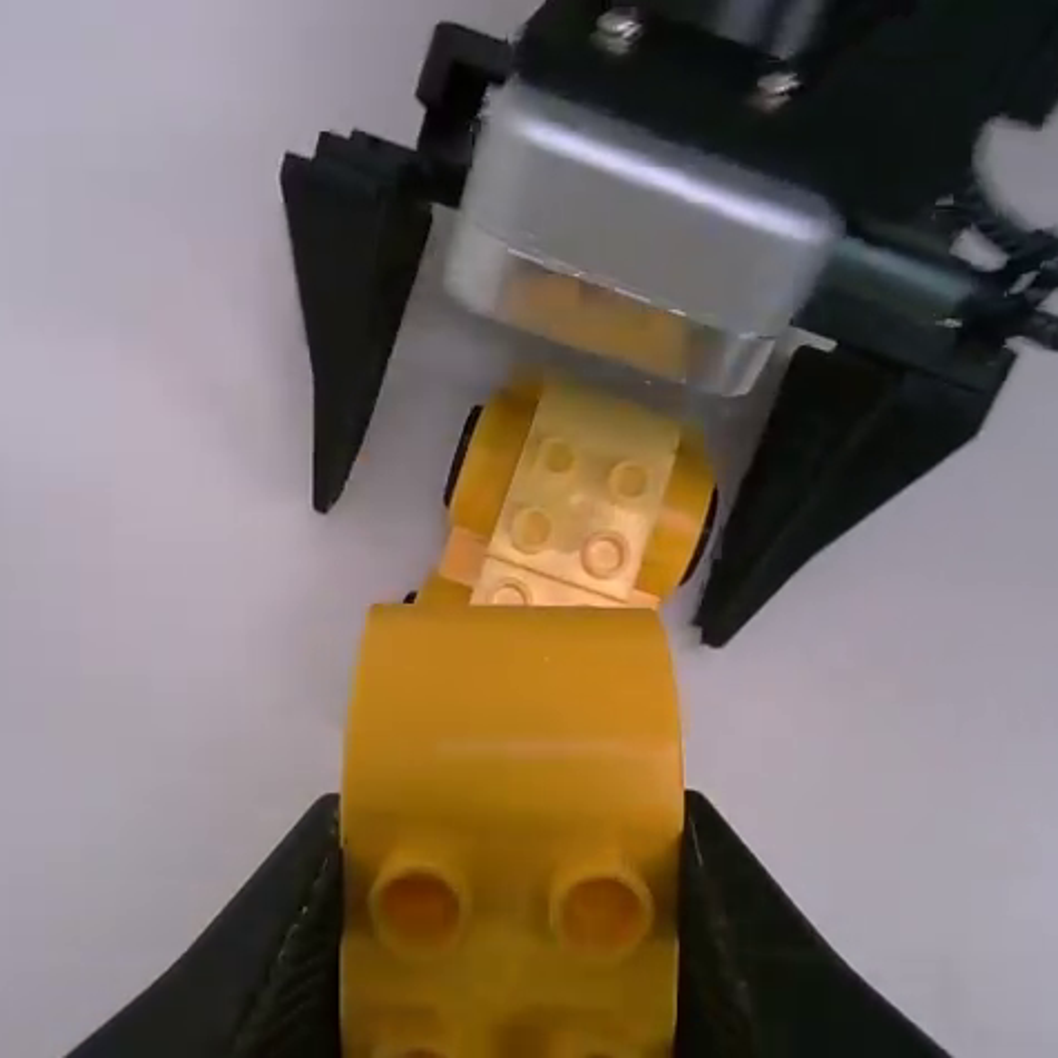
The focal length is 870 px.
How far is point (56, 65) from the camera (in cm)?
23.8
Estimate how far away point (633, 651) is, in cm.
8.9
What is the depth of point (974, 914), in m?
0.211
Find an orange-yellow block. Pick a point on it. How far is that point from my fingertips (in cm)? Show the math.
Where the fingertips would meet: pixel (495, 847), depth ≈ 9.5 cm
Orange-yellow block: pixel (513, 780), depth ≈ 8.0 cm
Forward = object depth - fingertip depth = 8.0 - 9.5 = -1.5 cm
Right of the fingertips ≈ 0.2 cm
Down from the fingertips ≈ -1.2 cm
Distance = √(forward² + right² + down²) = √((-1.5)² + 0.2² + (-1.2)²) = 1.9 cm
